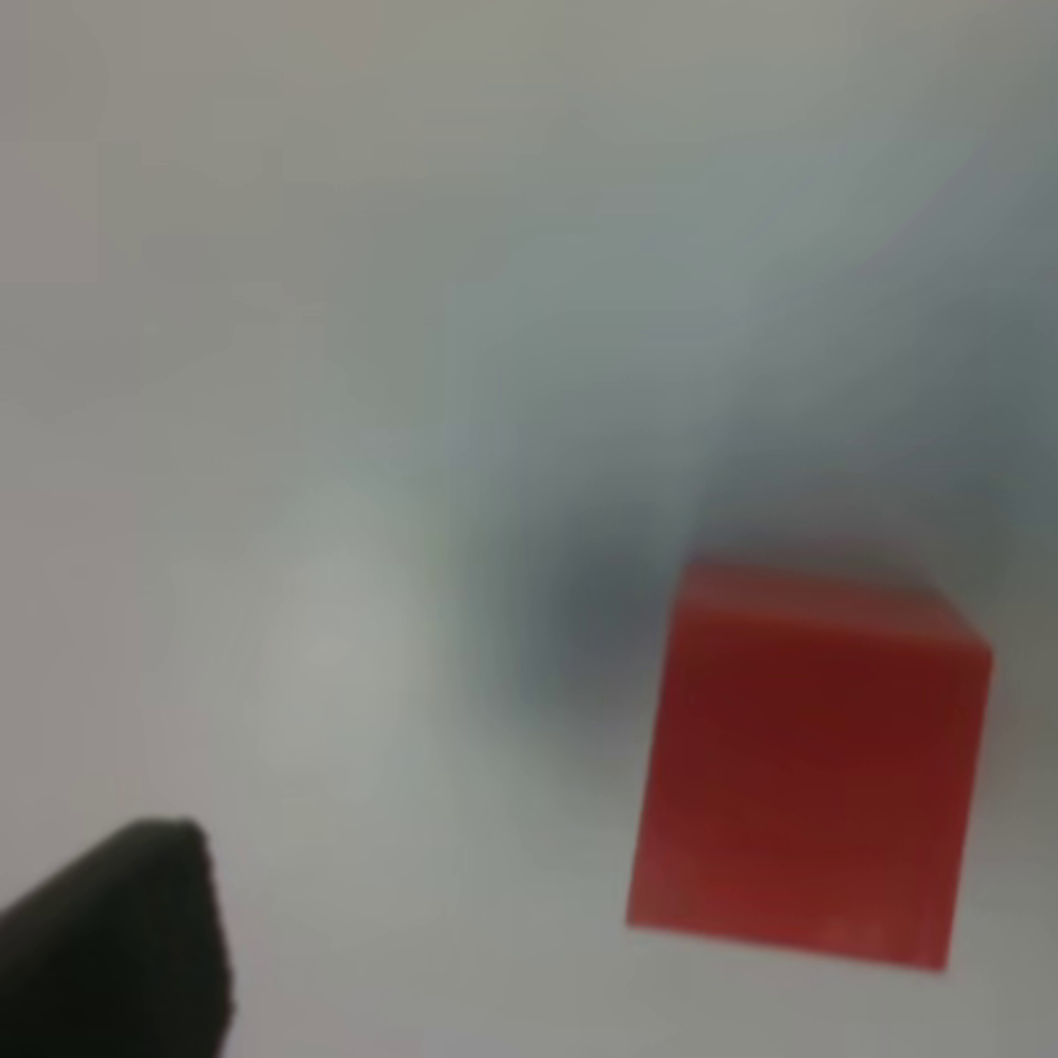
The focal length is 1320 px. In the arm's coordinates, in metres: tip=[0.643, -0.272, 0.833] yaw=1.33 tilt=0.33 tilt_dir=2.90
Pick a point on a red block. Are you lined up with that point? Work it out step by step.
Red block: at (821, 721)
Spot straight below the gripper: (738, 775)
Gap right in the picture ≈ 0.010 m
Gap up in the picture ≈ 0.007 m
Picture right, in the arm's axes = (cos(yaw), sin(yaw)) = (cos(1.33), sin(1.33)) = (0.238, 0.971)
Picture up, in the arm's axes = (-sin(yaw), cos(yaw)) = (-0.971, 0.238)
Move = gap right × picture right + gap up × picture up = 0.010 × (0.238, 0.971) + 0.007 × (-0.971, 0.238) = (-0.004, 0.011) m
Target = tip + move = (0.643, -0.272) + (-0.004, 0.011) = (0.639, -0.261) m
Length of the move = √((-0.004)² + 0.011²) = 0.012 m
Lined up (within 0.02 m)? 0.012 < 0.02, so yes
